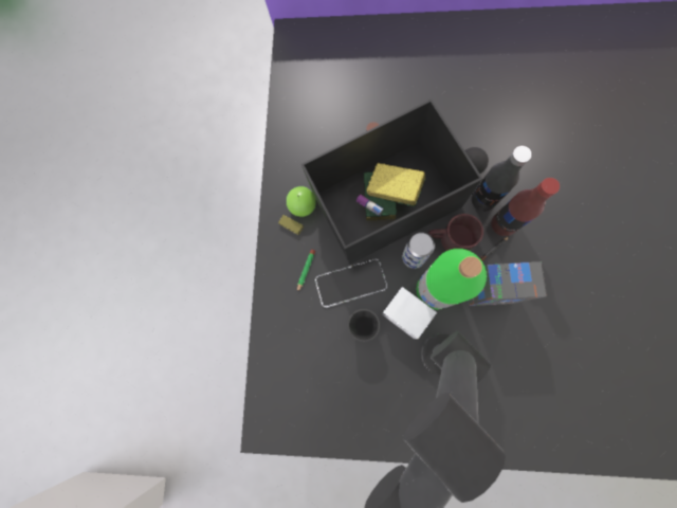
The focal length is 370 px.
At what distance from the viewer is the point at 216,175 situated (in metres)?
1.726

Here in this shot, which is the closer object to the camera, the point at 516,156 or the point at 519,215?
the point at 516,156

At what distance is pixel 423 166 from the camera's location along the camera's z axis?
0.914 meters

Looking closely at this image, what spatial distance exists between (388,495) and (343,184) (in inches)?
26.49

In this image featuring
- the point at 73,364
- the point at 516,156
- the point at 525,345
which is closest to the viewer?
the point at 516,156

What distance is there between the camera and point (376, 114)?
95.7 centimetres

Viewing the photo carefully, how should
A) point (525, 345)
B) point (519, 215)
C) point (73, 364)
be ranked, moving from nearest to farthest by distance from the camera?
1. point (519, 215)
2. point (525, 345)
3. point (73, 364)

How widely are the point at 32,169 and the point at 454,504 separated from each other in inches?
93.55

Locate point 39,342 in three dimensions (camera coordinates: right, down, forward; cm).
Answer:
(-130.9, 38.7, 163.3)

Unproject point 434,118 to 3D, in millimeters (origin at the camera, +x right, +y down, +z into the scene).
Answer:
(202, -287, 786)

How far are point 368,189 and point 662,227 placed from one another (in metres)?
0.666

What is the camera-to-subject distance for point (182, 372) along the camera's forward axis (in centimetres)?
155.3

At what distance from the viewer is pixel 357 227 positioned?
897mm

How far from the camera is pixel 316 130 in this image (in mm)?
962

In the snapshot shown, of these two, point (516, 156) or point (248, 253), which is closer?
point (516, 156)

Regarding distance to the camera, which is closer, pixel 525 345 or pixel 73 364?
pixel 525 345

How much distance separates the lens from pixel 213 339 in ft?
5.152

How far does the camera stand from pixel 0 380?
5.292ft

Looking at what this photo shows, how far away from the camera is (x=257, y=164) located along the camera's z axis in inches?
67.70

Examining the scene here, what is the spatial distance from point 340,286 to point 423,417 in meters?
0.484

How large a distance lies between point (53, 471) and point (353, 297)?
157.2 centimetres

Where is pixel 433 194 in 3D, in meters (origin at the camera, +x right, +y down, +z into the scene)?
(0.228, -0.144, 0.897)

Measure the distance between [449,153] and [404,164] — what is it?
139 millimetres
